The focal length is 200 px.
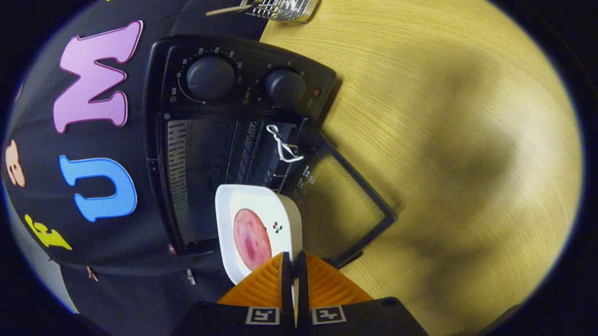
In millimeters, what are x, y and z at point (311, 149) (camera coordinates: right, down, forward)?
(13, -22, 201)

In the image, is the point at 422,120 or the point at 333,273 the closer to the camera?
the point at 333,273

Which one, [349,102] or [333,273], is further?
[349,102]

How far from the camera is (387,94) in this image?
165 mm

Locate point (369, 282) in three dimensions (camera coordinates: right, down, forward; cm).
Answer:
(8.7, 16.1, 18.8)

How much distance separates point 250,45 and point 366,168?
171mm

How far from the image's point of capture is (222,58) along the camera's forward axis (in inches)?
4.68

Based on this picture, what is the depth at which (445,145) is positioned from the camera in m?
0.127

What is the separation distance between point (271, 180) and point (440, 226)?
0.183 metres

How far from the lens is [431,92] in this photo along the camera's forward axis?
129mm

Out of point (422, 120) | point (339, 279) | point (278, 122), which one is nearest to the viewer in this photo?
point (339, 279)

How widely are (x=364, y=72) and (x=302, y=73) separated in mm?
70

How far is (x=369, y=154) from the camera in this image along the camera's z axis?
19.1cm

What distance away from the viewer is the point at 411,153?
154mm

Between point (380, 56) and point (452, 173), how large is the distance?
149mm

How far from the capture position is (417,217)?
151mm

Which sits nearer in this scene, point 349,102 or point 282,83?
point 282,83

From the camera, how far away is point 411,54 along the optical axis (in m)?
0.134

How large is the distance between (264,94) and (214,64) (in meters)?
0.056

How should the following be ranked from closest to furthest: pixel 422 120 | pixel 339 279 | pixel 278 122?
pixel 339 279, pixel 422 120, pixel 278 122

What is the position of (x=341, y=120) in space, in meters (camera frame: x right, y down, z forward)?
(0.047, -0.060, 0.209)

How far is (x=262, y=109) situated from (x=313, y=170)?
0.089 meters

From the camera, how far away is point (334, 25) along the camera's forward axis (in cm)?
18.7
